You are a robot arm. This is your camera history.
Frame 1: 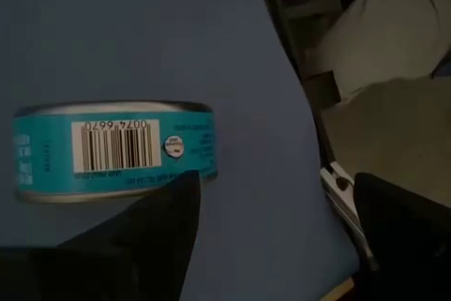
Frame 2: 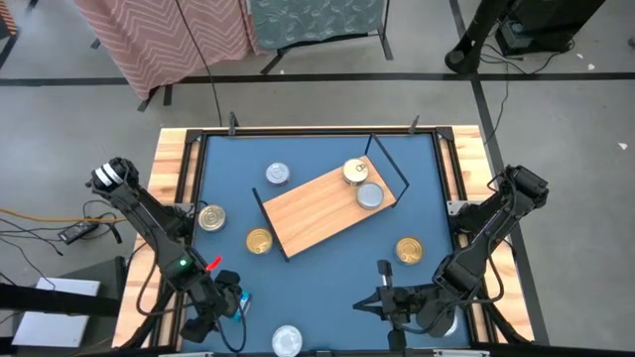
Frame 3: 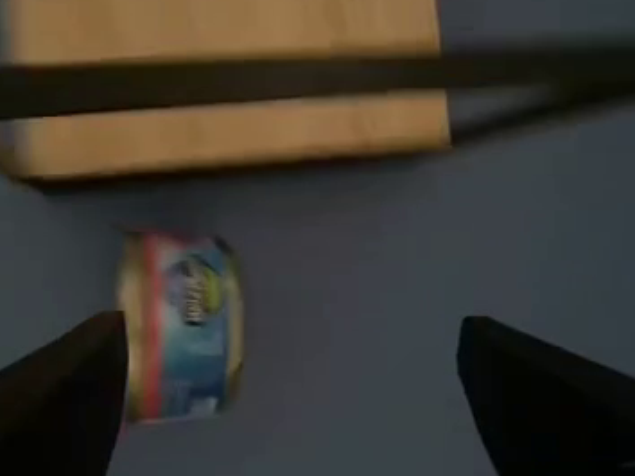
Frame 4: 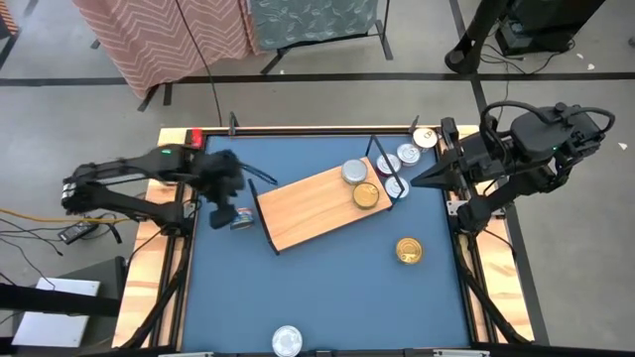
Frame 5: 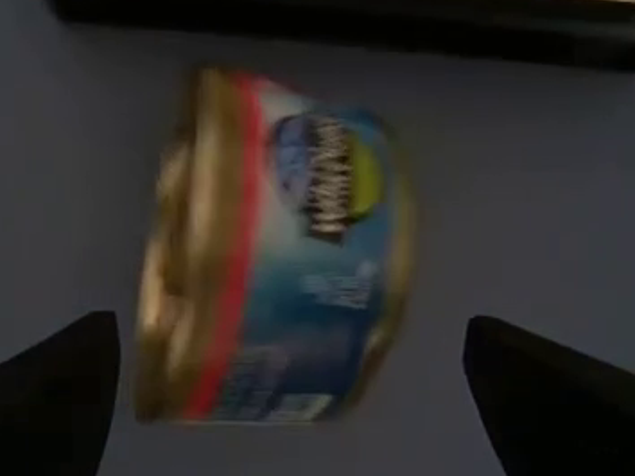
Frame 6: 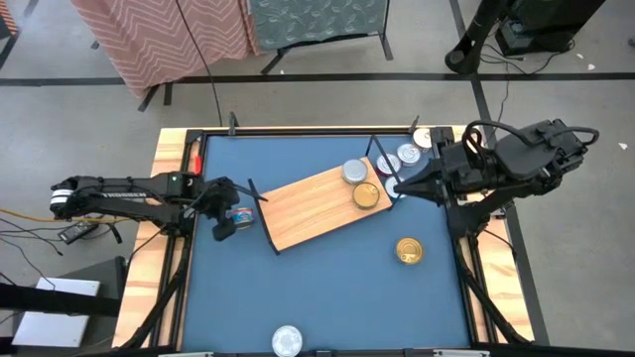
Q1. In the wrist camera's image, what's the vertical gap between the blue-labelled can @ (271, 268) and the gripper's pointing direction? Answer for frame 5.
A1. 14 mm up.

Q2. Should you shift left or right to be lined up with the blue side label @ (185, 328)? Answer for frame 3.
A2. Left.

